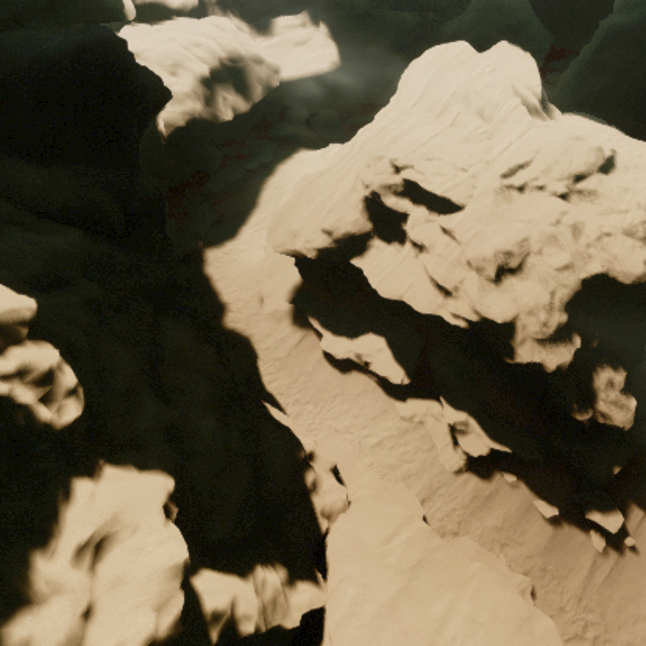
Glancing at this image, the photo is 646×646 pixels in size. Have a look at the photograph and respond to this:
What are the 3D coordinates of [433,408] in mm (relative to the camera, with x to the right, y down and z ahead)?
(3943, 2971, 18154)

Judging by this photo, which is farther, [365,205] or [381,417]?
[365,205]

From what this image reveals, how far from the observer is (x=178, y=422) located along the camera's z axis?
11675 millimetres

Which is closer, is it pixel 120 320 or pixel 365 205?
pixel 120 320

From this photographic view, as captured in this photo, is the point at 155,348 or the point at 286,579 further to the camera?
the point at 155,348

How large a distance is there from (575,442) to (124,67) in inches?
791

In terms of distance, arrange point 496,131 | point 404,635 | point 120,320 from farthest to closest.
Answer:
point 496,131, point 120,320, point 404,635

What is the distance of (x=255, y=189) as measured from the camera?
29.7 metres

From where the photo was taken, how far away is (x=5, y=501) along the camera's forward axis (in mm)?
7724

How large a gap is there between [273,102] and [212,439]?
29.4 m

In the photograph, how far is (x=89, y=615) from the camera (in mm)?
7802

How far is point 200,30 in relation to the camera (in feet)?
98.3

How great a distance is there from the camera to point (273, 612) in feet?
34.7

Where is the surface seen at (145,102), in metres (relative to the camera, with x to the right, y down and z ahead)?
(-6.82, -8.55, 18.64)

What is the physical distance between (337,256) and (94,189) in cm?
917

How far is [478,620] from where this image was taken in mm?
11246

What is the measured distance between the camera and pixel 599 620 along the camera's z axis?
14996 millimetres

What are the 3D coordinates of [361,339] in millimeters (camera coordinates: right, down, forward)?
(1523, 578, 19935)

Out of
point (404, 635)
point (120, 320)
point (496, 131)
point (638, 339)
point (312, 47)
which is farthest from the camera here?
point (312, 47)

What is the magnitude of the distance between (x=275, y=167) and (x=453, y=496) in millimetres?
22358

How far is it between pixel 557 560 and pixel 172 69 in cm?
2889

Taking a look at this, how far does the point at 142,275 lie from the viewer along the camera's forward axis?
15.1 metres

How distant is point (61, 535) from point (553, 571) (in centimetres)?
1394
